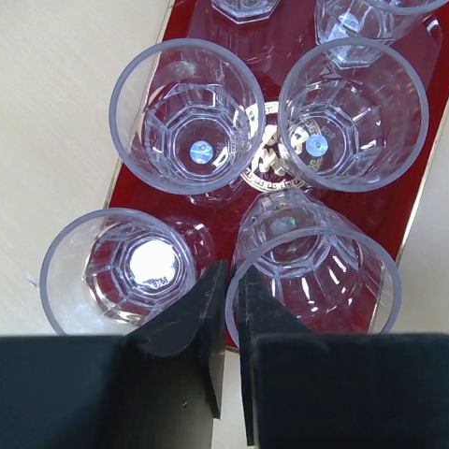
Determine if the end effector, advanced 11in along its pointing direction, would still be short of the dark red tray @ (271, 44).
no
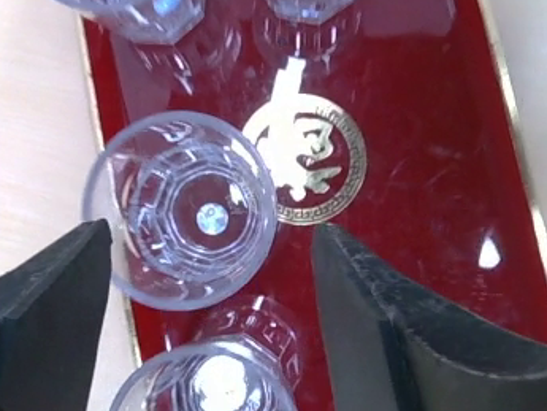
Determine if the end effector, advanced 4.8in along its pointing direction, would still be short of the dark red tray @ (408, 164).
no
